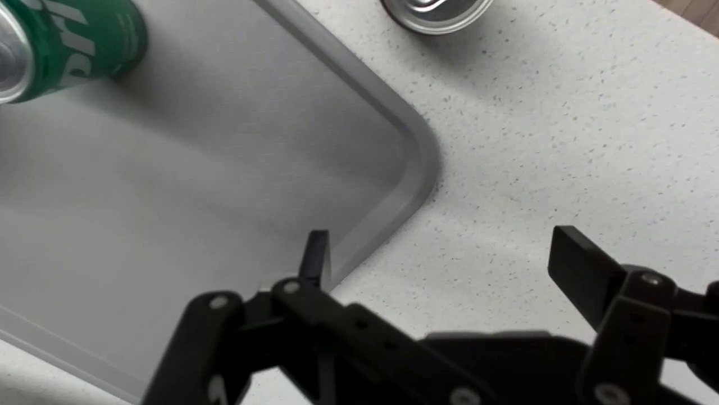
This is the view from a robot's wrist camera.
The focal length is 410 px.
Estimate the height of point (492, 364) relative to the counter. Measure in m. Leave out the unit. 0.241
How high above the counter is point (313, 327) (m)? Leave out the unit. 0.231
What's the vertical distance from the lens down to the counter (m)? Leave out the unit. 0.302
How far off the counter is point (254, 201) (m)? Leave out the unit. 0.000
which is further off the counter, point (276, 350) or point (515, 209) point (276, 350)
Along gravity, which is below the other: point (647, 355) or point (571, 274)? point (571, 274)
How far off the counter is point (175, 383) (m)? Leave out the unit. 0.248
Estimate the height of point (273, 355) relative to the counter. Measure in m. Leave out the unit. 0.223
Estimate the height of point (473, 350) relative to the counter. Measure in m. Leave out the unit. 0.236
